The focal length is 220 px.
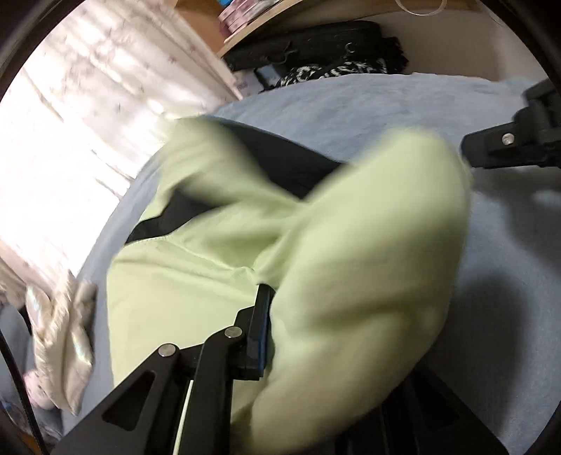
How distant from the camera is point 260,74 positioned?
83.4 centimetres

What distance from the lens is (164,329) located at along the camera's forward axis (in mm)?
132

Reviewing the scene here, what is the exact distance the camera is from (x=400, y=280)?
0.056 m

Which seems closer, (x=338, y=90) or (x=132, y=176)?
(x=338, y=90)

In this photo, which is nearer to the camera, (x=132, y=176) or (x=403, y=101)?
(x=403, y=101)

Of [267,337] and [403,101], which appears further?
[403,101]

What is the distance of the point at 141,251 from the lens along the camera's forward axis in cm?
19.8

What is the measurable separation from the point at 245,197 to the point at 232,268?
0.163 ft

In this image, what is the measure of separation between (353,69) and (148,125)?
43.11 inches

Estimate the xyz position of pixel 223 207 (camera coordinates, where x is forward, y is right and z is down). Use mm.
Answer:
(159, -42, -23)

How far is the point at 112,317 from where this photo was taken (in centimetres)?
17.0

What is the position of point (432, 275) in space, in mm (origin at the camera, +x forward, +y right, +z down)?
(54, 48, 12)

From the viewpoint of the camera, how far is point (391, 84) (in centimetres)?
23.2

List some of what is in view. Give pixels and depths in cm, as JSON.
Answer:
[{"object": "green garment", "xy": [217, 245], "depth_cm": 15.1}]

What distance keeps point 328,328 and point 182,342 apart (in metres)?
0.107

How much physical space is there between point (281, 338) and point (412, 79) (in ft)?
1.219

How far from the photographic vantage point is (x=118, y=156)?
924mm

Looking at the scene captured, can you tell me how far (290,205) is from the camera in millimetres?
140
